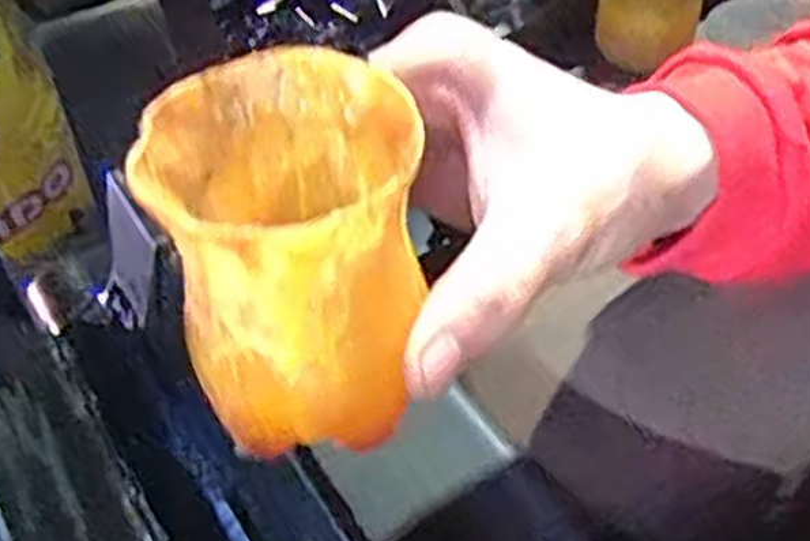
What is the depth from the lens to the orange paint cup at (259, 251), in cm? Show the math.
Edges: (274, 47), (274, 458)
True size across the line of sight ≈ 9.4 cm
Apparent size = 458 − 47 = 411 px
Focal length ≈ 990 px
Distance from the camera = focal length × true size / apparent size = 990 × 9.4 / 411 = 22.6 cm
